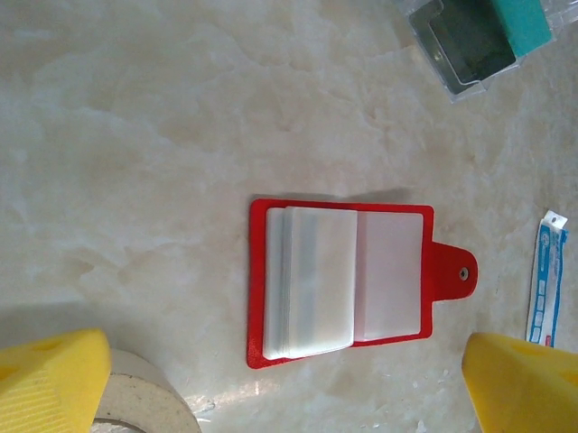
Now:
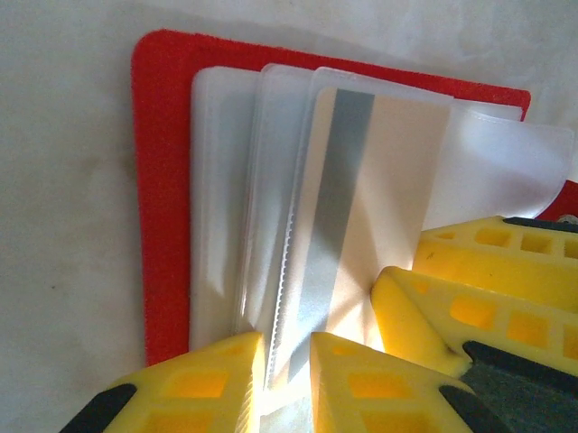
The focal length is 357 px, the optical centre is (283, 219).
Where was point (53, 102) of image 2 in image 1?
[231, 219]
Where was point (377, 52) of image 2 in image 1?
[329, 197]
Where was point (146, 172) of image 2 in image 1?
[254, 239]
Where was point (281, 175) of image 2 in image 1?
[296, 239]
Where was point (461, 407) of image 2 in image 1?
on the gripper
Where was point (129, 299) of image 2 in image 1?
[244, 286]
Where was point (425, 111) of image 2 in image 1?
[349, 217]
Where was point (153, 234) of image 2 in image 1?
[255, 260]
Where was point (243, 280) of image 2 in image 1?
[284, 278]
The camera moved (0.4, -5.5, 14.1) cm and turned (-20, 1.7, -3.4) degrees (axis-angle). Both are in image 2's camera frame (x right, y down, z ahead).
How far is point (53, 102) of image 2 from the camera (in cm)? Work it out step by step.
In image 1: (231, 219)
Lens distortion: small
Corrected for the turn = (231, 219) rotated by (20, -1.7, 3.4) degrees = (220, 85)
Shift in x = 220 - 53 = 167 px
Pixels from centre = 220 - 283 = -63 px
Depth = (focal length * move right - pixels from centre * move ahead) / shift = (357 * 0.4 - (-63) * 14.1) / 167 = (142.8 - (-888.3)) / 167 = 1031.1 / 167 = 6.2 cm
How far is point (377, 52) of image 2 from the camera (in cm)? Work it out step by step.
In image 1: (329, 197)
Lens distortion: small
Corrected for the turn = (329, 197) rotated by (20, -1.7, 3.4) degrees = (327, 67)
Shift in x = 327 - 377 = -50 px
Pixels from centre = 327 - 283 = 44 px
Depth = (focal length * move right - pixels from centre * move ahead) / shift = (357 * 0.4 - 44 * 14.1) / (-50) = (142.8 - 620.4) / (-50) = -477.6 / (-50) = 9.6 cm
